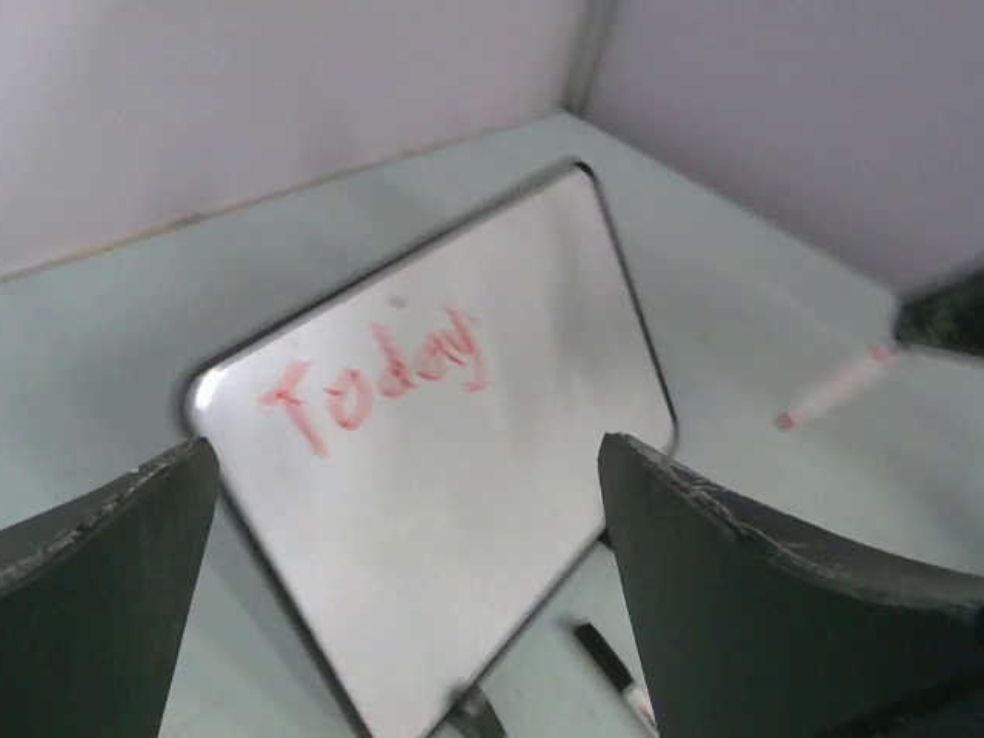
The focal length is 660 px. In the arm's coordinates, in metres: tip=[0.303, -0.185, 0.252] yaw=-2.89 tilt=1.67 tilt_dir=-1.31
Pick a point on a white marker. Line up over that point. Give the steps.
White marker: at (877, 360)
Spot straight below the gripper: below the image
Error right in the image ≈ 0.180 m
Error up in the image ≈ 0.085 m
Image right, in the arm's axes = (cos(yaw), sin(yaw)) = (cos(-2.89), sin(-2.89)) = (-0.969, -0.249)
Image up, in the arm's axes = (-sin(yaw), cos(yaw)) = (0.249, -0.969)
Move = error right · image right + error up · image up = 0.180 · (-0.969, -0.249) + 0.085 · (0.249, -0.969) = (-0.153, -0.127) m
Goal = tip + move = (0.303, -0.185) + (-0.153, -0.127) = (0.150, -0.312) m
Length of the move = √((-0.153)² + (-0.127)²) = 0.199 m
Already lined up (within 0.02 m)? 0.199 ≥ 0.02, so no
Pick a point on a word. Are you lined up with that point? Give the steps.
Word: at (448, 349)
Spot straight below the gripper: below the image
Error right in the image ≈ 0.031 m
Error up in the image ≈ 0.151 m
Image right, in the arm's axes = (cos(yaw), sin(yaw)) = (cos(-2.89), sin(-2.89)) = (-0.969, -0.249)
Image up, in the arm's axes = (-sin(yaw), cos(yaw)) = (0.249, -0.969)
Move = error right · image right + error up · image up = 0.031 · (-0.969, -0.249) + 0.151 · (0.249, -0.969) = (0.008, -0.154) m
Goal = tip + move = (0.303, -0.185) + (0.008, -0.154) = (0.311, -0.339) m
Length of the move = √(0.008² + (-0.154)²) = 0.154 m
Lined up (within 0.02 m)? 0.154 ≥ 0.02, so no
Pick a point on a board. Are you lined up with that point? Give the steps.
Board: at (406, 418)
Spot straight below the gripper: below the image
Error right in the image ≈ 0.011 m
Error up in the image ≈ 0.115 m
Image right, in the arm's axes = (cos(yaw), sin(yaw)) = (cos(-2.89), sin(-2.89)) = (-0.969, -0.249)
Image up, in the arm's axes = (-sin(yaw), cos(yaw)) = (0.249, -0.969)
Move = error right · image right + error up · image up = 0.011 · (-0.969, -0.249) + 0.115 · (0.249, -0.969) = (0.018, -0.114) m
Goal = tip + move = (0.303, -0.185) + (0.018, -0.114) = (0.321, -0.299) m
Length of the move = √(0.018² + (-0.114)²) = 0.115 m
Lined up (within 0.02 m)? 0.115 ≥ 0.02, so no
